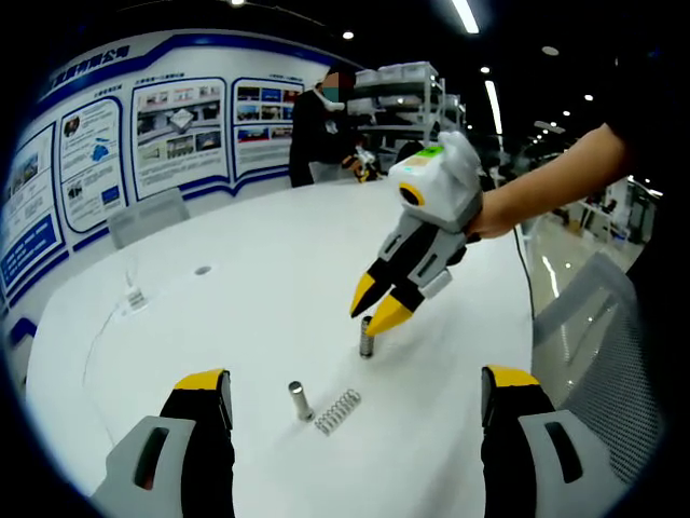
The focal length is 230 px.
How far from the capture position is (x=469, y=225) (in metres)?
0.196

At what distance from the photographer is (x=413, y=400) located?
198 mm

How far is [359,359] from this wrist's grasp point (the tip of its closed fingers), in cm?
14.4

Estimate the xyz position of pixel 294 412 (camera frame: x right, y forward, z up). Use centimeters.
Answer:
(-5.7, 18.7, -14.7)

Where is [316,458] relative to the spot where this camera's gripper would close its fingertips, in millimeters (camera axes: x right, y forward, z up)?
(-35, 30, -112)

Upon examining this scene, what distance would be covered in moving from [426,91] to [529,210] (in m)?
2.216

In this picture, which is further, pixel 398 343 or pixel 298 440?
pixel 398 343

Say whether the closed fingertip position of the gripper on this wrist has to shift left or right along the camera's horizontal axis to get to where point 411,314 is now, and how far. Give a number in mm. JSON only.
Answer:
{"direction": "right", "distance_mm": 53}

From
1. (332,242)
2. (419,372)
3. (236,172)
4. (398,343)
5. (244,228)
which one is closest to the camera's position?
(419,372)

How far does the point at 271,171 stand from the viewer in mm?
2253

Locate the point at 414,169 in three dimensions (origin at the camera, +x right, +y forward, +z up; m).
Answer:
(0.052, 0.172, 0.078)

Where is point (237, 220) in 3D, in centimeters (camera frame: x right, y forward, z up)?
(-41.0, 73.5, 15.7)

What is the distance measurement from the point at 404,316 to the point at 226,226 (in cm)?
69.5

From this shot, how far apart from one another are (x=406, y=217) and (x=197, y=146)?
7.099 feet

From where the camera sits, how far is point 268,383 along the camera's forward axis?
215 millimetres

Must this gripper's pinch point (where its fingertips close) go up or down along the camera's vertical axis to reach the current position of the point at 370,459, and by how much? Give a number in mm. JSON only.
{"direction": "down", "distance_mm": 112}

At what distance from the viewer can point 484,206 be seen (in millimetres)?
195

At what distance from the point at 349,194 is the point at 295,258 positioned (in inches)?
26.47

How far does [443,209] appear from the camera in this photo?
177 millimetres

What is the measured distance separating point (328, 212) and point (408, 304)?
2.085 feet

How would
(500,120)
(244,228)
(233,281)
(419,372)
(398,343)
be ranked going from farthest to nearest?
(500,120)
(244,228)
(233,281)
(398,343)
(419,372)

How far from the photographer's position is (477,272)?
0.417 meters

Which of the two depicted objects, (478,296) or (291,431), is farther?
(478,296)

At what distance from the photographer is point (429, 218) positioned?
0.209 metres

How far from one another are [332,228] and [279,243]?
160 millimetres

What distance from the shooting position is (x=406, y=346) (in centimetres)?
26.5

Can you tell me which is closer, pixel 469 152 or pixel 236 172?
pixel 469 152
